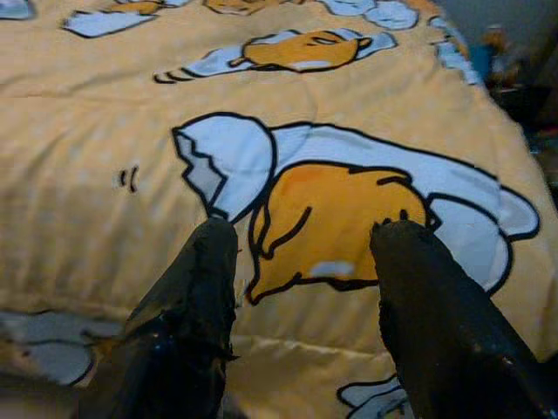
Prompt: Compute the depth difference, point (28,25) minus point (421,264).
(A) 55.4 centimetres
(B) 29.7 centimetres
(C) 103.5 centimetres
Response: B

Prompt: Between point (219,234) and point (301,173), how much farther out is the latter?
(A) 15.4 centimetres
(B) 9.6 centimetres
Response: A

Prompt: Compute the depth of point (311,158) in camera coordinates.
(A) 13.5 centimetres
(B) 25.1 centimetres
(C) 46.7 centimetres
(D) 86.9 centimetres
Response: B

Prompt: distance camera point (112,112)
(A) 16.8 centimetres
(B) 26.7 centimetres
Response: B

